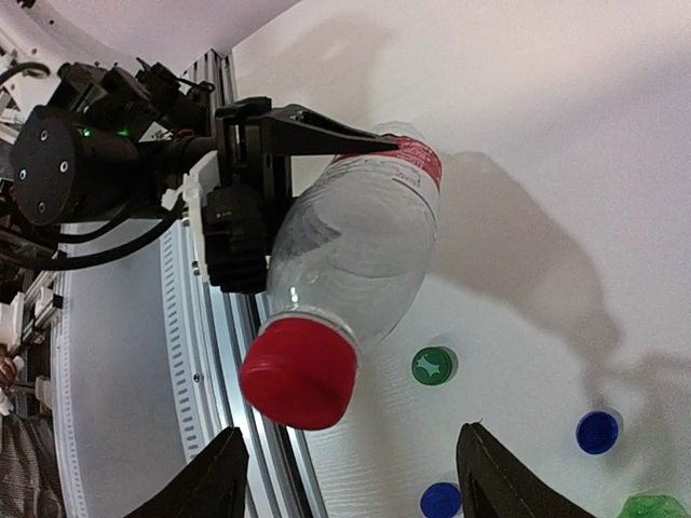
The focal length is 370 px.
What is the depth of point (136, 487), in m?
0.38
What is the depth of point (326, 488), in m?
0.28
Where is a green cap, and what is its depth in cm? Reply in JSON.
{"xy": [433, 366], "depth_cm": 25.9}
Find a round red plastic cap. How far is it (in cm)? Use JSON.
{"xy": [300, 366], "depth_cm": 8.8}
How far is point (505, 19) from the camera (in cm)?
33.7
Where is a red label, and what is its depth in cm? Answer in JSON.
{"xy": [414, 151], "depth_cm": 20.0}
